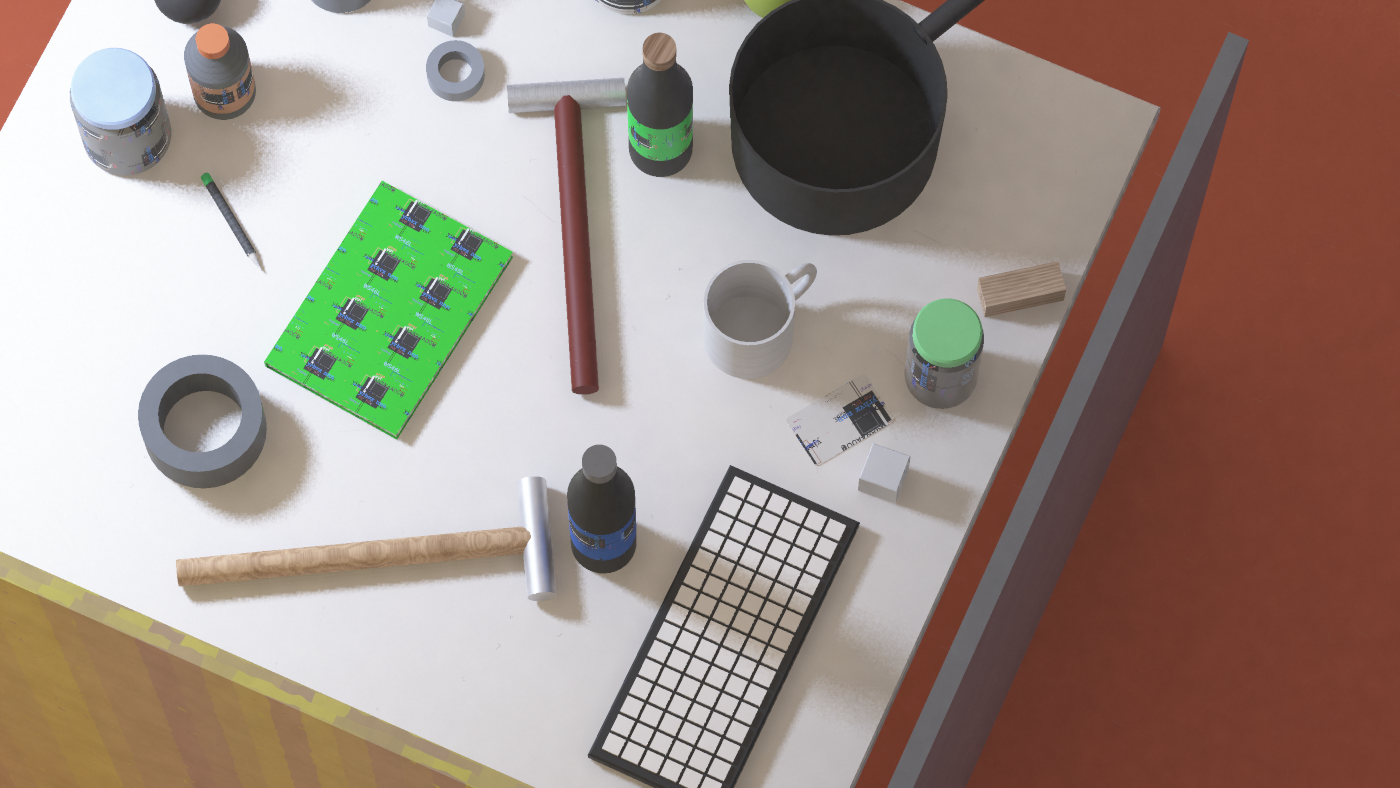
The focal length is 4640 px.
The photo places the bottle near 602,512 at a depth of 4.06 meters.
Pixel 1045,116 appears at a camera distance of 4.35 meters.
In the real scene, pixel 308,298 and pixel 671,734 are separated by 0.53 meters, point to point.
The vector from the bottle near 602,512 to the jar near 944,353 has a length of 0.35 meters.
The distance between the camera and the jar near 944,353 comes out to 4.14 meters.
